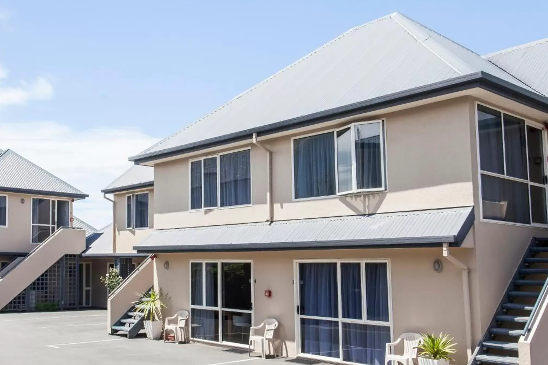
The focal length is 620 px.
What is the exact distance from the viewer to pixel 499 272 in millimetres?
11709

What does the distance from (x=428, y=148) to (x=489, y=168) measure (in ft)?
3.98

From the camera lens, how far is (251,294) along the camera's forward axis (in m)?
15.3

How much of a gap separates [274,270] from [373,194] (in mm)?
3282

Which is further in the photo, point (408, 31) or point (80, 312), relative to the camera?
point (80, 312)

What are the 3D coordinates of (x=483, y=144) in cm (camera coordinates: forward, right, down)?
(1198, 394, -72)

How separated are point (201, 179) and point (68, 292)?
14.9 metres

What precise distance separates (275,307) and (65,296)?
55.4ft

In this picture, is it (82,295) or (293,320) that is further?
(82,295)

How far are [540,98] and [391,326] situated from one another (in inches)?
209

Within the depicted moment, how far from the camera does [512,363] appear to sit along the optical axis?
9.98 metres

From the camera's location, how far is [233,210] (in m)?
15.9

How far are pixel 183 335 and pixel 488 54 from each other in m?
11.2

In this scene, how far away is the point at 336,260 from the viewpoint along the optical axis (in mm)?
13327

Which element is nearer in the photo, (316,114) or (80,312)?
(316,114)

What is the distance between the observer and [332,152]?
45.0ft

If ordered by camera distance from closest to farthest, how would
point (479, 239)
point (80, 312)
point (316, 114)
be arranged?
point (479, 239) → point (316, 114) → point (80, 312)

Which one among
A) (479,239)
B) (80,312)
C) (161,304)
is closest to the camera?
(479,239)

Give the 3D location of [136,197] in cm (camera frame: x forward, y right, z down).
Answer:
(2587, -586, 63)

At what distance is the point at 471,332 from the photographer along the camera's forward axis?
1106 cm

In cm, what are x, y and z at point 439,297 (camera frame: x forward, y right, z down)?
(1166, 305, 214)

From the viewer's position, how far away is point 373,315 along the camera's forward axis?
496 inches

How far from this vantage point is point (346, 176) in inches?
527
